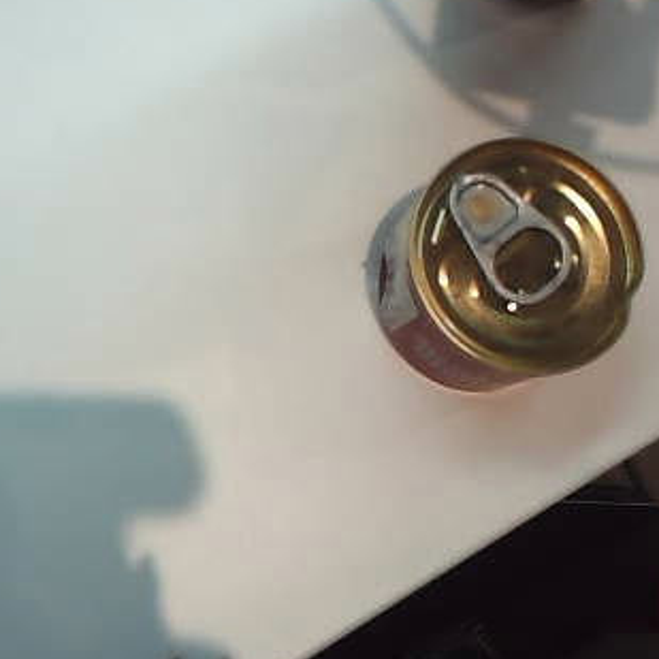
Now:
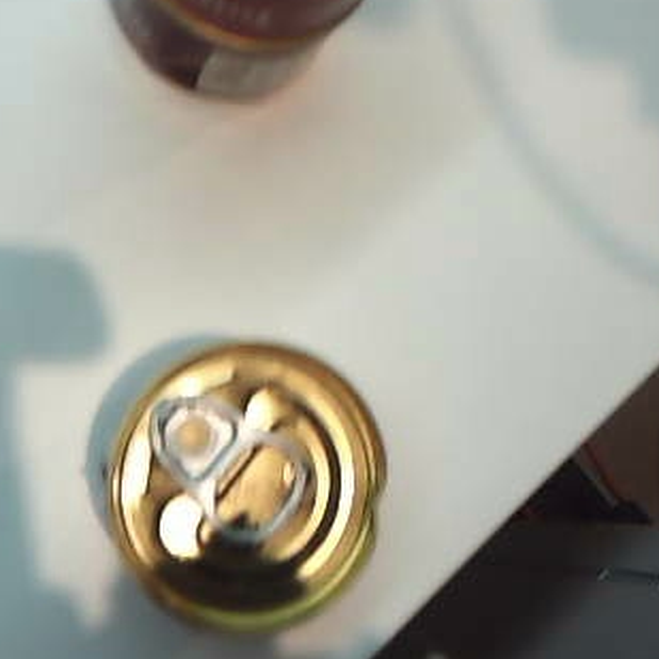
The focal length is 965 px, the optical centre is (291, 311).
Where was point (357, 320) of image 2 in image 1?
hidden
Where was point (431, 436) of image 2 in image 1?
out of view
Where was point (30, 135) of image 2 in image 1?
out of view
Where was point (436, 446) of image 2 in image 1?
out of view
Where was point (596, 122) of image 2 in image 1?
out of view
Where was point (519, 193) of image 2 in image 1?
out of view
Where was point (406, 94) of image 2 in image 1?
out of view
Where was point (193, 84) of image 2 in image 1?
out of view
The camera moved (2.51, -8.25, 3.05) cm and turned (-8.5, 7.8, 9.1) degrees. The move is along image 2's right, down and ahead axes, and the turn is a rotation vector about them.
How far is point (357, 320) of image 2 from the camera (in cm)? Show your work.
Same point in image 1: hidden, so can't triangulate
Depth: about 23.0 cm
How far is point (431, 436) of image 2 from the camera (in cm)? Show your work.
Same point in image 1: out of view, so can't triangulate
Depth: about 23.1 cm
